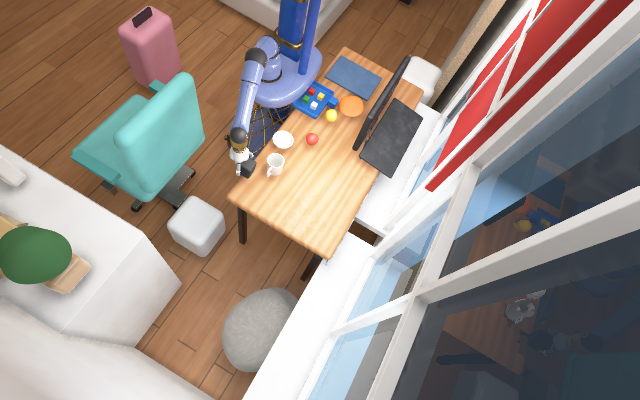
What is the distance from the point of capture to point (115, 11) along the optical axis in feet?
10.23

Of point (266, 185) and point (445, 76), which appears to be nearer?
point (266, 185)

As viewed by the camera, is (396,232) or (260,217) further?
(260,217)

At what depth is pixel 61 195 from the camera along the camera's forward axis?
4.830 ft

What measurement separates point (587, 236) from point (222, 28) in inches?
134.74

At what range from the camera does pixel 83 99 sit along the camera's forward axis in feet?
8.94

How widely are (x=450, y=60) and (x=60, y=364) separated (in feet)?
8.62

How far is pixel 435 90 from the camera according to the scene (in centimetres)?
257.2

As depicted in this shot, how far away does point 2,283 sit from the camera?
130.9 cm

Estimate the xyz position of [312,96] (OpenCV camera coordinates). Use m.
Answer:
(-0.044, -0.601, 2.143)

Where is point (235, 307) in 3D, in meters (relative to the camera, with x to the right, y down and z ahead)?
(-0.485, 0.617, 2.115)

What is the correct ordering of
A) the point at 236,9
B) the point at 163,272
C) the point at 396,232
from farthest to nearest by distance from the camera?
the point at 236,9 > the point at 163,272 > the point at 396,232

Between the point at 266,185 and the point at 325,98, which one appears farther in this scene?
the point at 325,98

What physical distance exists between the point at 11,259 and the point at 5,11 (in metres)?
2.99

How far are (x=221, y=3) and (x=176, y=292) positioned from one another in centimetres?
260.9

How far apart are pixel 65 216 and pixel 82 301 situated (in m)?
0.35

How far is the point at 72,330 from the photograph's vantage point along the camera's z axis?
134.9 centimetres

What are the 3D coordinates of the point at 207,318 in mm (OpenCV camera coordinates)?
(-690, 727, 2261)

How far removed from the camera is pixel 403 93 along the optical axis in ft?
7.50

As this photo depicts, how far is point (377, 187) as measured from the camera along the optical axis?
7.085ft

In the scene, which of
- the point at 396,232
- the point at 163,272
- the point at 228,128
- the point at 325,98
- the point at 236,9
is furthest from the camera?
the point at 236,9

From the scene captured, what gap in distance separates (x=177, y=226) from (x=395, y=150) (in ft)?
4.38

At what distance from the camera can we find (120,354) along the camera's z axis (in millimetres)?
1620
